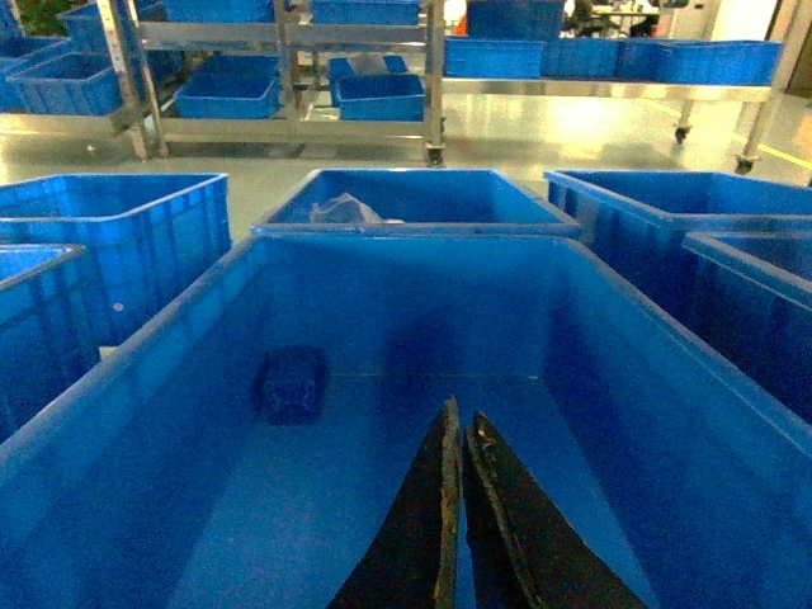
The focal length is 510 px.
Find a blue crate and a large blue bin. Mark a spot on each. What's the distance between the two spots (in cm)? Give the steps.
Blue crate: pixel (489, 193), depth ~ 94.5 cm
Large blue bin: pixel (636, 216), depth ~ 59.8 cm
Gap across the image ~ 16.6 cm
Depth gap = 94.5 - 59.8 = 34.7 cm
Distance = sqrt(gap across the image**2 + depth gap**2) = sqrt(16.6**2 + 34.7**2) = 38.5 cm
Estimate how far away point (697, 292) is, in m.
0.512
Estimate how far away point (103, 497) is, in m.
0.235
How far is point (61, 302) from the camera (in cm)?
43.7
